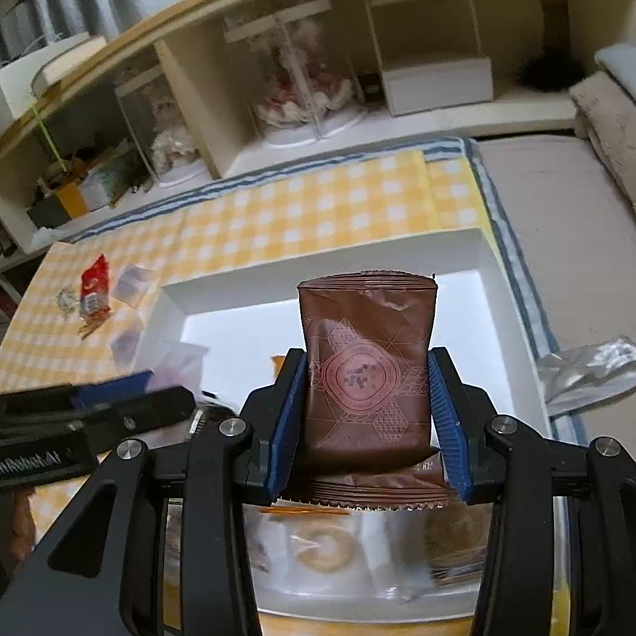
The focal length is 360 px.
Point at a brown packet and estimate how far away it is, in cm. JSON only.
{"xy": [367, 326], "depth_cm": 10.8}
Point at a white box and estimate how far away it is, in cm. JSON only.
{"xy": [431, 82], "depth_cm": 48.2}
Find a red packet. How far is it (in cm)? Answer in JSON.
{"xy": [93, 294], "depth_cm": 36.6}
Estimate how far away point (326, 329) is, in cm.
10.8
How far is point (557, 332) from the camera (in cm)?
26.4
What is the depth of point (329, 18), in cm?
45.1
